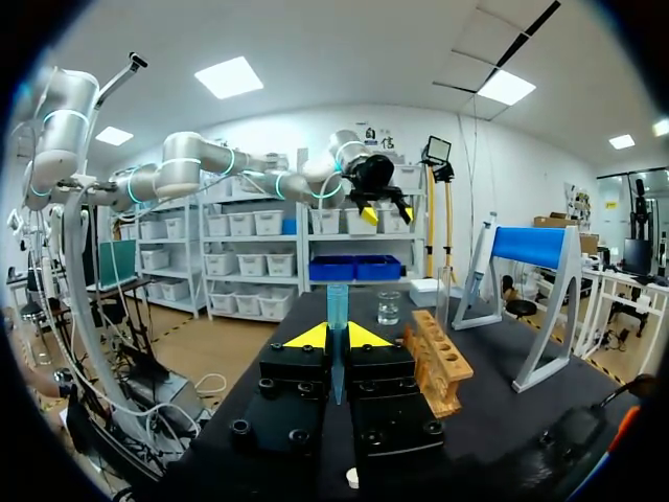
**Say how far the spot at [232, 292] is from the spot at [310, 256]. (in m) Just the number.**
1.01

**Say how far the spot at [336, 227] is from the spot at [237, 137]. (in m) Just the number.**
1.94

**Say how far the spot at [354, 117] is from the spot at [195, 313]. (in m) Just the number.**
3.09

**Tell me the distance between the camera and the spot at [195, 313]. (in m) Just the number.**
2.16

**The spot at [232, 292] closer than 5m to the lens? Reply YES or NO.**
YES.

